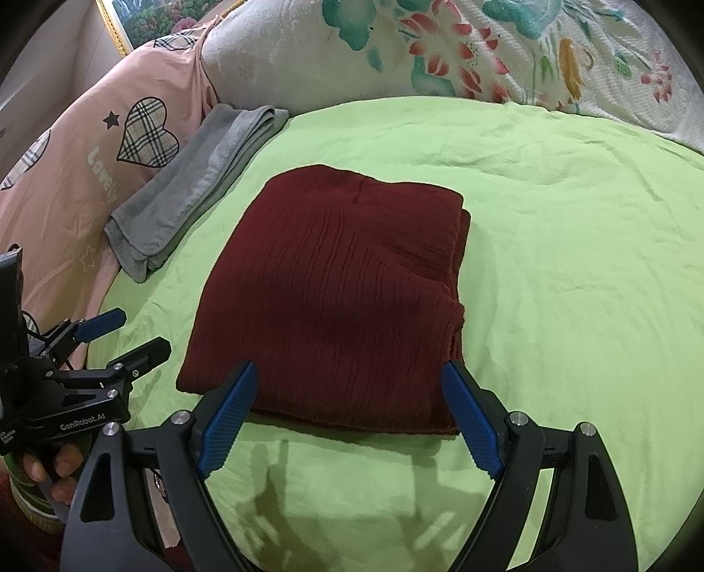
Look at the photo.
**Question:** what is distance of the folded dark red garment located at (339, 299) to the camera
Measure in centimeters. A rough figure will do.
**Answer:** Roughly 18 cm from the viewpoint.

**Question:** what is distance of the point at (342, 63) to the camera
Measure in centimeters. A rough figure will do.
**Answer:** Roughly 40 cm from the viewpoint.

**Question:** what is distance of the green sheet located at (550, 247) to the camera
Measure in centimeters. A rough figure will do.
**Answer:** Roughly 21 cm from the viewpoint.

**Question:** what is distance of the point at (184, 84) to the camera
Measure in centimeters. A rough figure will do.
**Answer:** Roughly 47 cm from the viewpoint.

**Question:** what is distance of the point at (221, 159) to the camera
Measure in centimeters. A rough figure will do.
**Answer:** Roughly 48 cm from the viewpoint.

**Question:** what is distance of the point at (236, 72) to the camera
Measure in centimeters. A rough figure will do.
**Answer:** Roughly 48 cm from the viewpoint.

